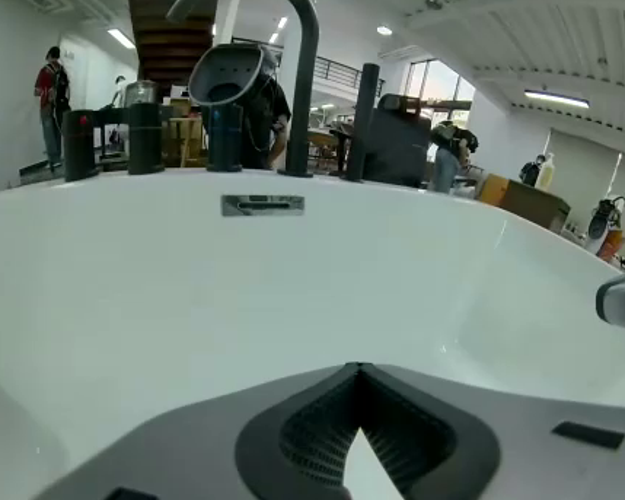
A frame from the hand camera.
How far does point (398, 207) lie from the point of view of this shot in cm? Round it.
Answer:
37 centimeters.
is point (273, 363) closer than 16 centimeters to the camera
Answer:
No.
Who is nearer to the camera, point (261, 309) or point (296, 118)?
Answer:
Point (296, 118).
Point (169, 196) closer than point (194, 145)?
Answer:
Yes.
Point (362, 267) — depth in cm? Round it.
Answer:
39 centimeters.
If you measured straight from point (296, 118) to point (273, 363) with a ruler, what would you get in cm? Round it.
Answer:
40 centimeters.
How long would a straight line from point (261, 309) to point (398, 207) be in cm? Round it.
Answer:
29 centimeters.
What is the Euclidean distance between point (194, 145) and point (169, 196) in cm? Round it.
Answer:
283 centimeters.
